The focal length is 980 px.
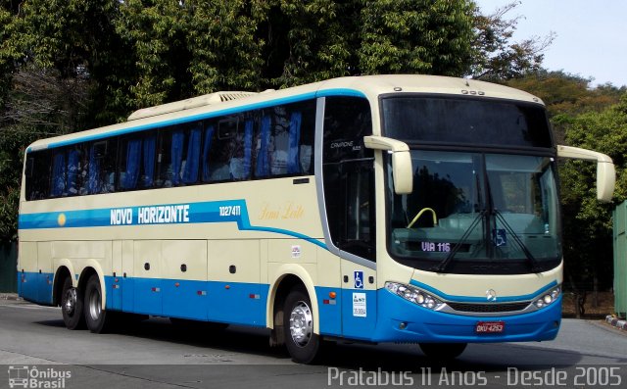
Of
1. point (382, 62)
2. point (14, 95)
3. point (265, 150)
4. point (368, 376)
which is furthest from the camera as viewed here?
point (14, 95)

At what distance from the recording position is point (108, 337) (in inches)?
690

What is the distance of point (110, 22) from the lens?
2609 centimetres

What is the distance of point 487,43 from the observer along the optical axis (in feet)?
130

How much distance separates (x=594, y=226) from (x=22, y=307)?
61.6 ft

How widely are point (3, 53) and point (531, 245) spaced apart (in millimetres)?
17338

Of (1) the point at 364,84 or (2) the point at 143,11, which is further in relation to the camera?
(2) the point at 143,11

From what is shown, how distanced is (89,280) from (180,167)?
164 inches

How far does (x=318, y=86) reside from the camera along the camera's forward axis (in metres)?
13.0

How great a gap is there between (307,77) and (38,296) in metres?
8.70

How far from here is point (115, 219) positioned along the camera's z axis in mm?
17734

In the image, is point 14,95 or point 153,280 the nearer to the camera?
point 153,280

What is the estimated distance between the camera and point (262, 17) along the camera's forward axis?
24000 millimetres

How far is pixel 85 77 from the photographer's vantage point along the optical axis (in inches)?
1184

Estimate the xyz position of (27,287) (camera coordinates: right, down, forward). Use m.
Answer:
(-6.03, 1.96, 20.78)

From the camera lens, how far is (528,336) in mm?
11914

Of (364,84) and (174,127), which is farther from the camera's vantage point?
(174,127)

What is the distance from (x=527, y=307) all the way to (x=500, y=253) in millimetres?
769

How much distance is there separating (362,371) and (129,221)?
6565 mm

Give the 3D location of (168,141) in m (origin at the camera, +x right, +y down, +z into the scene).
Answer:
(-2.40, -0.88, 16.34)

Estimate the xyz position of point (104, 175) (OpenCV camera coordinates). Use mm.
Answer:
(-3883, -346, 18281)

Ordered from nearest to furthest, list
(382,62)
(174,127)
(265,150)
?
(265,150) < (174,127) < (382,62)

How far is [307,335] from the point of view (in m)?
12.9
